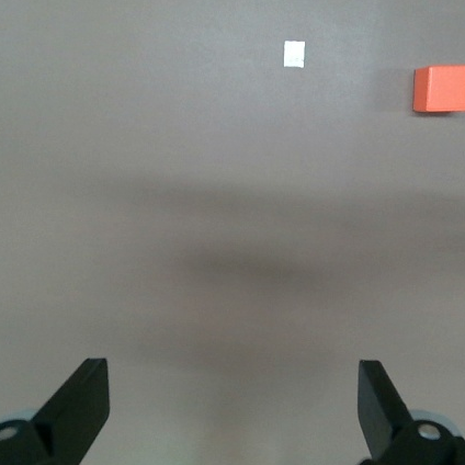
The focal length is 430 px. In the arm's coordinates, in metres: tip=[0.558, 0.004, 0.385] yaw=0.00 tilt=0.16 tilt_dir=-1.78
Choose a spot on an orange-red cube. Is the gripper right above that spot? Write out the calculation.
Orange-red cube: pixel (441, 86)
Where the gripper would land: (262, 181)
Offset right in the picture ~ 0.201 m
Offset up in the picture ~ 0.113 m
Picture right, in the arm's axes = (cos(yaw), sin(yaw)) = (cos(0.00), sin(0.00)) = (1.000, 0.000)
Picture up, in the arm's axes = (-sin(yaw), cos(yaw)) = (0.000, 1.000)
Move = offset right * picture right + offset up * picture up = 0.201 * (1.000, 0.000) + 0.113 * (0.000, 1.000) = (0.201, 0.113) m
New position = tip + move = (0.558, 0.004) + (0.201, 0.113) = (0.759, 0.117) m
Length of the move = sqrt(0.201**2 + 0.113**2) = 0.231 m
Lined up (within 0.02 m)? 0.231 >= 0.02, so no
